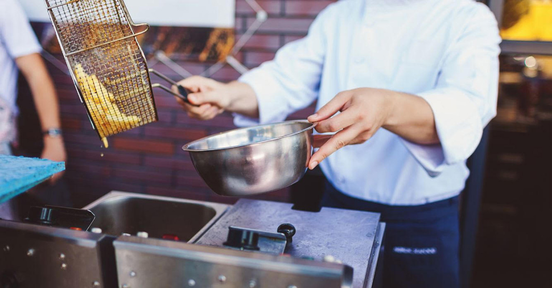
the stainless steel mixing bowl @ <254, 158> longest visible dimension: 19.6 cm
